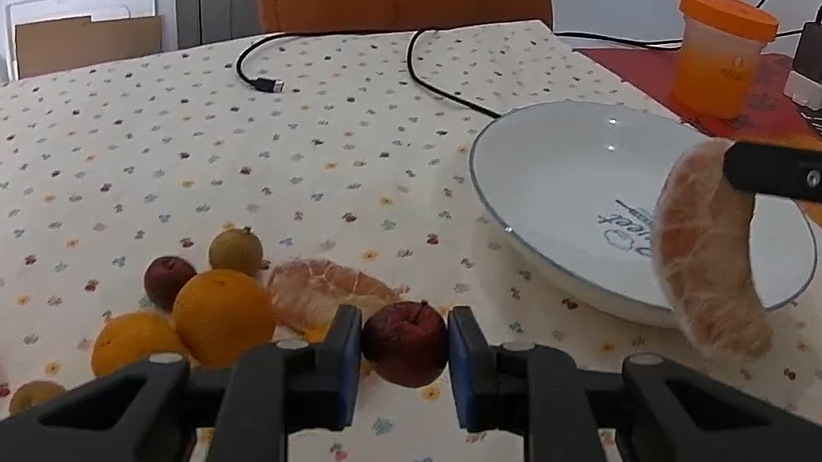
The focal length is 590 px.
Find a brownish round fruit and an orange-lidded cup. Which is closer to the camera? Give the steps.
Brownish round fruit: pixel (236, 251), depth ≈ 26.2 cm
Orange-lidded cup: pixel (725, 51), depth ≈ 47.8 cm
Depths: 26.2 < 47.8
Answer: brownish round fruit
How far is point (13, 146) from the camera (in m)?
0.353
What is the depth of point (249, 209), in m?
0.320
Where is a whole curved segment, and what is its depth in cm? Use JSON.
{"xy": [713, 255], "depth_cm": 17.9}
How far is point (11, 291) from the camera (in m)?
0.241
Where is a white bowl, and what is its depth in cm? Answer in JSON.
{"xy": [540, 161], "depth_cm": 35.9}
